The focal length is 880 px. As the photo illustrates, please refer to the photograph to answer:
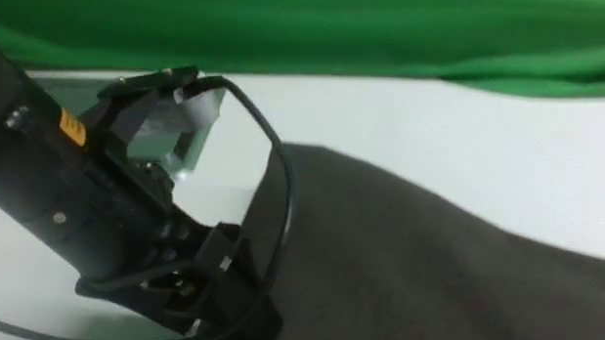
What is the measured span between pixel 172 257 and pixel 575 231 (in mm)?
273

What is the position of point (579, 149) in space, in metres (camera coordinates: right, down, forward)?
(0.187, -0.013, 0.617)

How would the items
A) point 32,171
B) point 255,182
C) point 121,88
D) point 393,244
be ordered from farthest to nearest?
point 255,182, point 393,244, point 121,88, point 32,171

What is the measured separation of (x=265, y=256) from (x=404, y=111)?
17.0cm

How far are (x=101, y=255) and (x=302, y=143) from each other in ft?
0.877

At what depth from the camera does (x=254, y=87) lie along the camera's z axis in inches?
28.43

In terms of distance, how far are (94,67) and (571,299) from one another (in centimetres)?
44.6

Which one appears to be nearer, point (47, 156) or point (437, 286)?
point (47, 156)

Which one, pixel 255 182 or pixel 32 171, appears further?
pixel 255 182

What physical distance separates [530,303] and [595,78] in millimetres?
217

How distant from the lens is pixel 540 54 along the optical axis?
2.177 feet

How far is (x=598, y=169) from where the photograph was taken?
601mm

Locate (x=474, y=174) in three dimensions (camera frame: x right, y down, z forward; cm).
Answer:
(11.7, 0.4, 61.3)

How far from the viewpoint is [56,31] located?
29.48 inches

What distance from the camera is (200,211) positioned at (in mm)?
632

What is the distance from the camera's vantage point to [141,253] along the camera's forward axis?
42.7 cm

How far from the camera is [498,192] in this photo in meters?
0.598

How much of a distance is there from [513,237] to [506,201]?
3.3 centimetres

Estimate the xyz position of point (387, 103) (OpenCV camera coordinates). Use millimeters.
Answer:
(64, -50, 684)

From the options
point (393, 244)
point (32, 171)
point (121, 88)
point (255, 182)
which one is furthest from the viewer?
point (255, 182)

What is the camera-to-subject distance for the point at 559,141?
0.626 meters

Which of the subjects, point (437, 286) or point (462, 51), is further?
point (462, 51)

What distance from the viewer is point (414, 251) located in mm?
557
